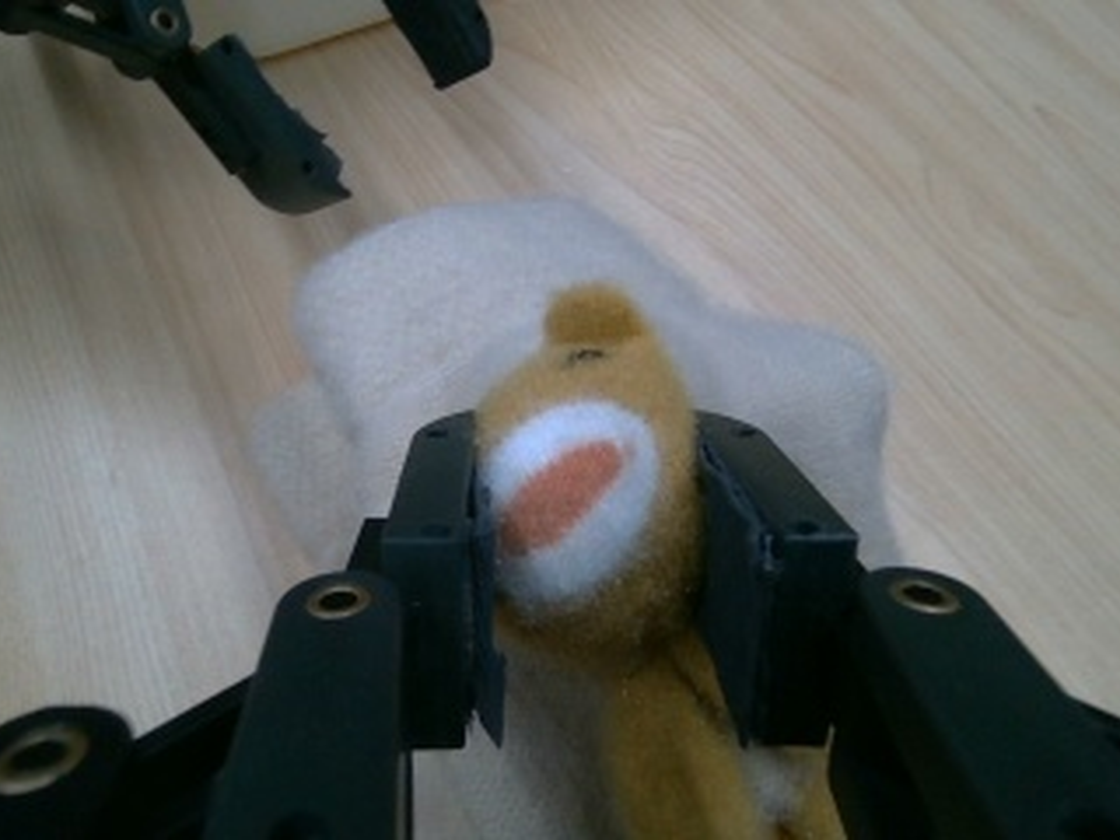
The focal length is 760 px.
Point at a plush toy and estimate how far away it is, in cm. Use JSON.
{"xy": [586, 449], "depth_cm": 7.9}
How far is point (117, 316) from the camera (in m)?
0.25
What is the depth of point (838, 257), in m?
0.27
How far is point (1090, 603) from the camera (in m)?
0.21
